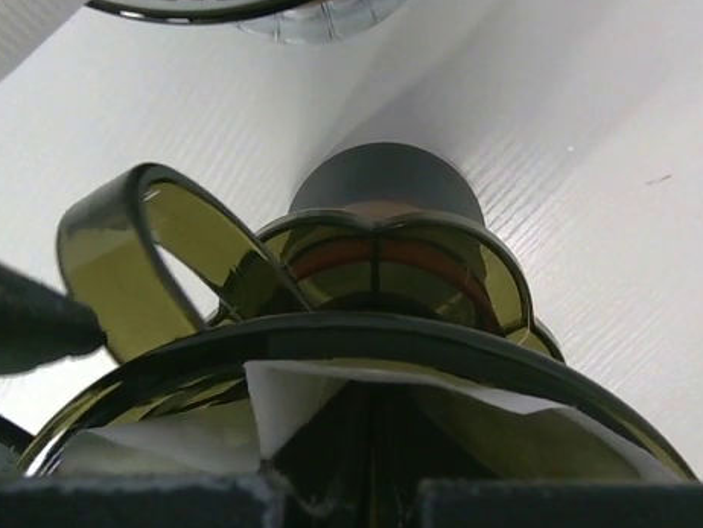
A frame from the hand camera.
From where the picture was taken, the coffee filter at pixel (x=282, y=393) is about 3.3 inches away.
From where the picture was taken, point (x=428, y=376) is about 3.4 inches away.
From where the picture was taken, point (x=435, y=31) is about 9.7 inches away.
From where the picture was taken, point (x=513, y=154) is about 10.2 inches away.
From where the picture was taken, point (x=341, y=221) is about 5.9 inches away.
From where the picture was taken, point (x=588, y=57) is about 9.6 inches away.
